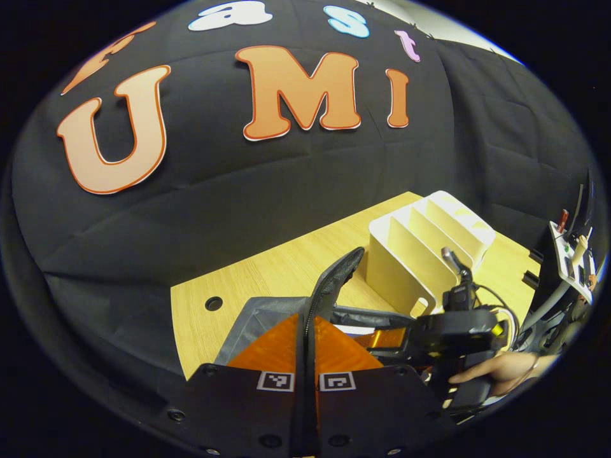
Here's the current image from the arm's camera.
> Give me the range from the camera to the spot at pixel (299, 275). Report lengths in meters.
0.578 m
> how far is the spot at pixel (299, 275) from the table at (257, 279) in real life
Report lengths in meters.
0.127 m
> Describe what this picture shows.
A fisheye view shows a gripper with orange and black fingers over a light wooden table, with a white slotted organizer, another hand-held device on the right, and a black curtain decorated with large letters behind.
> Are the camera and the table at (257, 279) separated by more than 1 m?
nope
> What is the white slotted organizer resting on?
The white organizer is on the light wooden table.
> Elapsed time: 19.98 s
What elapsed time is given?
19.98 s
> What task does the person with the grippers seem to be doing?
Handling something beside a desktop organizer
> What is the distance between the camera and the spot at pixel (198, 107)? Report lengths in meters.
0.315 m
